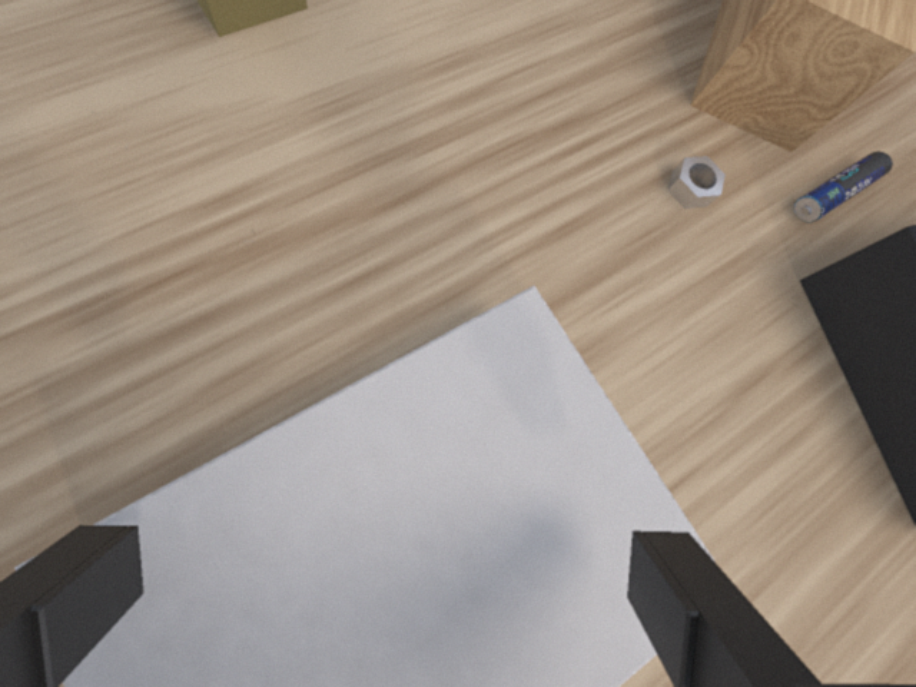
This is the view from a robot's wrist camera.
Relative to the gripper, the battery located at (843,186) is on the right.
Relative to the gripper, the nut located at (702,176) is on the right.
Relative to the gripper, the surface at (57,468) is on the left.
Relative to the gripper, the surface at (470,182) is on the right.
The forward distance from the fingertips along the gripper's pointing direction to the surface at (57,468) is 3.9 centimetres.
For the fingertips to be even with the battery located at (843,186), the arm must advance 10.5 centimetres.
